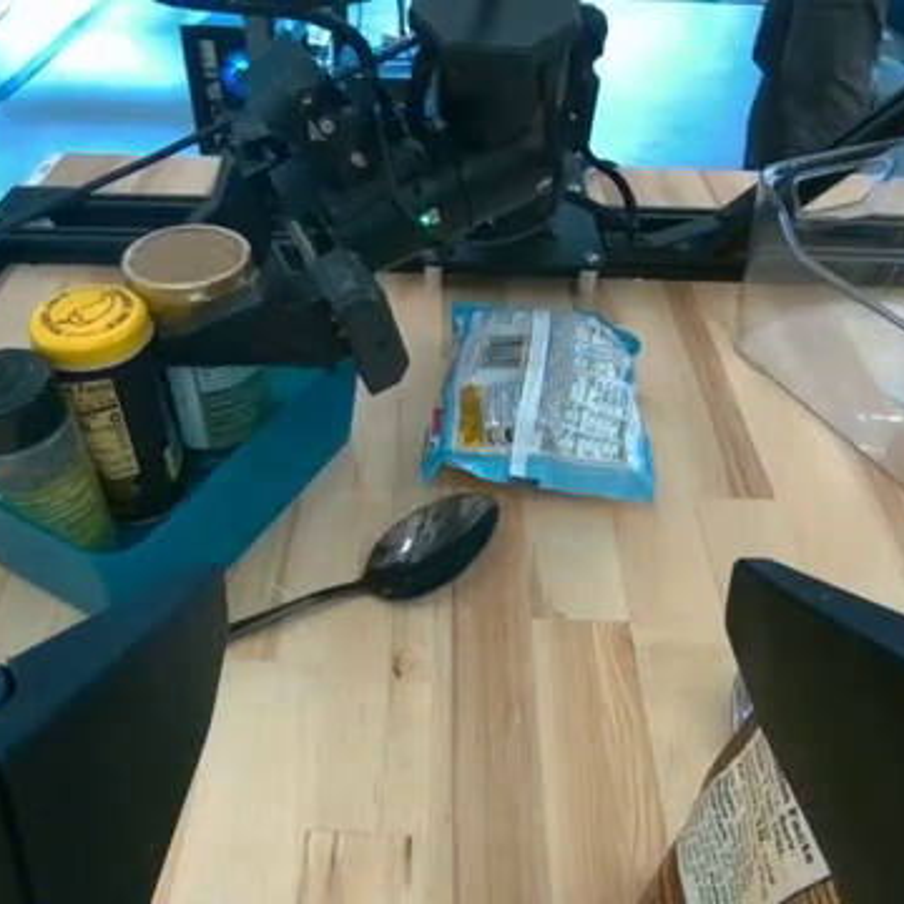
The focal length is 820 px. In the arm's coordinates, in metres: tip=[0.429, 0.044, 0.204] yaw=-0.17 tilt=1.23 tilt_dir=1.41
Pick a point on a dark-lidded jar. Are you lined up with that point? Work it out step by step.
Dark-lidded jar: at (1, 405)
Going straight down, the gripper lands: below the image
Gap right in the image ≈ -0.170 m
Gap up in the image ≈ 0.177 m
Image right, in the arm's axes = (cos(yaw), sin(yaw)) = (cos(-0.17), sin(-0.17)) = (0.986, -0.169)
Image up, in the arm's axes = (-sin(yaw), cos(yaw)) = (0.169, 0.986)
Move = gap right × image right + gap up × image up = -0.170 × (0.986, -0.169) + 0.177 × (0.169, 0.986) = (-0.138, 0.203) m
Goal = tip + move = (0.429, 0.044) + (-0.138, 0.203) = (0.291, 0.247) m
Length of the move = √((-0.138)² + 0.203²) = 0.245 m
Lined up (within 0.02 m)? 0.245 ≥ 0.02, so no
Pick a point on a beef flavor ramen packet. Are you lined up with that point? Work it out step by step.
Beef flavor ramen packet: at (538, 415)
Going straight down, the gripper lands: below the image
Gap right in the image ≈ 0.046 m
Gap up in the image ≈ 0.258 m
Image right, in the arm's axes = (cos(yaw), sin(yaw)) = (cos(-0.17), sin(-0.17)) = (0.986, -0.169)
Image up, in the arm's axes = (-sin(yaw), cos(yaw)) = (0.169, 0.986)
Move = gap right × image right + gap up × image up = 0.046 × (0.986, -0.169) + 0.258 × (0.169, 0.986) = (0.089, 0.247) m
Goal = tip + move = (0.429, 0.044) + (0.089, 0.247) = (0.518, 0.291) m
Length of the move = √(0.089² + 0.247²) = 0.263 m
Lined up (within 0.02 m)? 0.263 ≥ 0.02, so no
